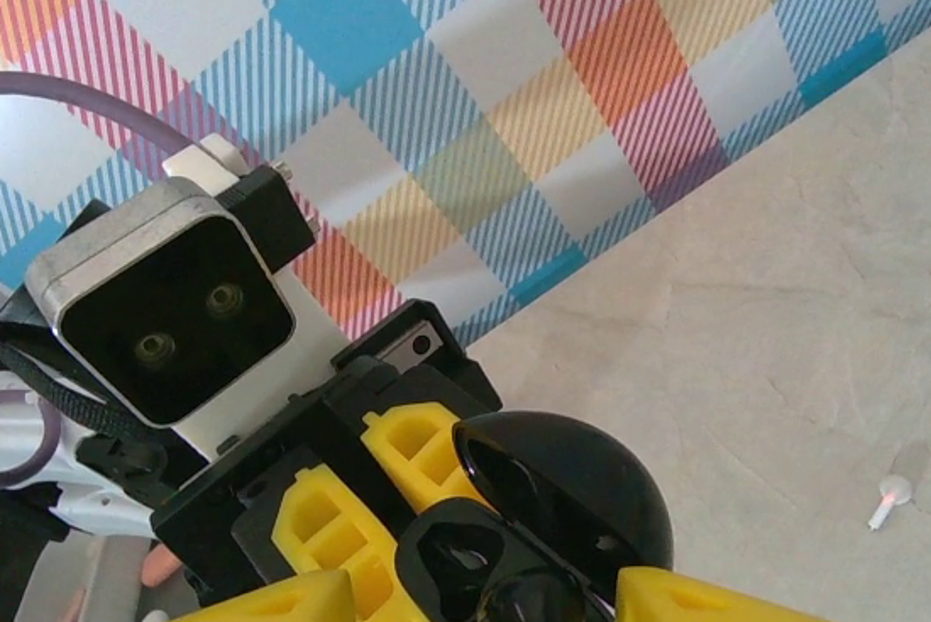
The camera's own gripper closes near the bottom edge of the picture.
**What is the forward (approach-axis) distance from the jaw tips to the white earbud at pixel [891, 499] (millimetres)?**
Roughly 223 millimetres.

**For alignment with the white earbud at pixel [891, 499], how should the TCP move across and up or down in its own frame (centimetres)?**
Move 22.7 centimetres to the right and 16.1 centimetres down.

